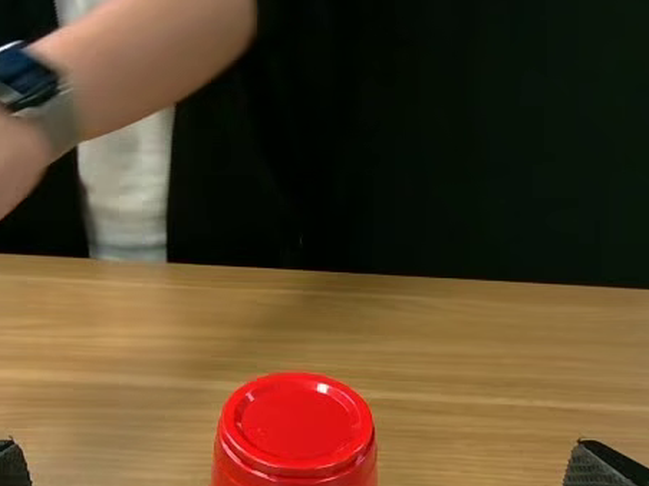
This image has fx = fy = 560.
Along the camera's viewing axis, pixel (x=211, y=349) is 47.5 centimetres out.
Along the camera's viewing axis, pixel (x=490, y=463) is 36.5 centimetres out.
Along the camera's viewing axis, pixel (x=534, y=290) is 63.2 centimetres out.
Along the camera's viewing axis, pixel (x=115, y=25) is 35.2 centimetres out.
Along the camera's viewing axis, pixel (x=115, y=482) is 32.5 centimetres out.
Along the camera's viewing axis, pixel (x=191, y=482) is 33.1 centimetres out.
